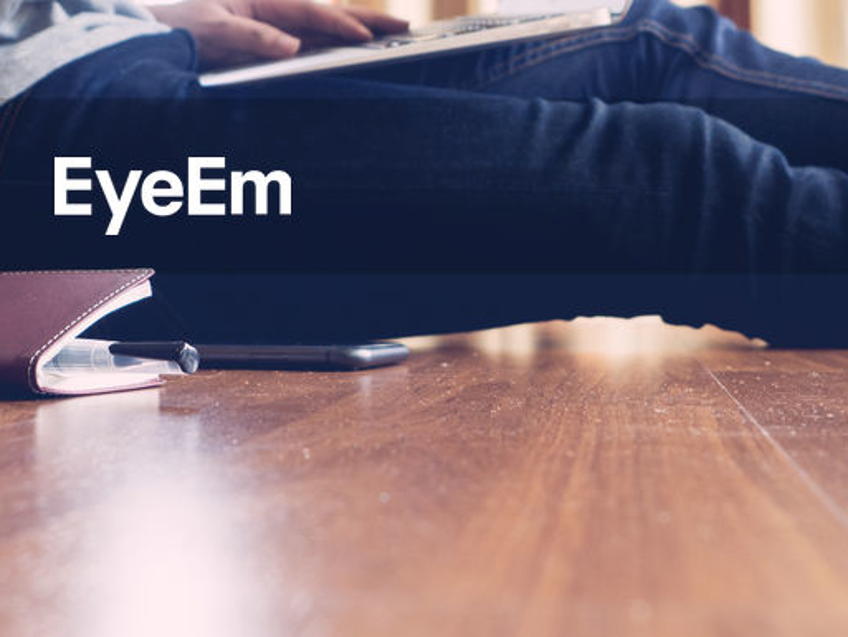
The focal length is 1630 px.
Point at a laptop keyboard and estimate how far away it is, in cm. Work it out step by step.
Location: (450, 28)
Endpoints: (361, 43), (546, 14)
Span in pixels = √((546 − 361)² + (43 − 14)²) = 187 px
Actual span ≈ 9.8 cm
Distance from the camera = focal length × actual span ÷ span in pixels = 1630 × 9.8 ÷ 187 = 85.4 cm
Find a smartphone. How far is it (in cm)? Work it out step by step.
Location: (304, 356)
Endpoints: (199, 358), (407, 353)
Span in pixels = √((407 − 199)² + (358 − 353)²) = 208 px
Actual span ≈ 8.2 cm
Distance from the camera = focal length × actual span ÷ span in pixels = 1630 × 8.2 ÷ 208 = 64.3 cm
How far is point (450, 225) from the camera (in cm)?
70.7
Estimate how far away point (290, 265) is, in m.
0.72
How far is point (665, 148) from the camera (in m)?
0.71
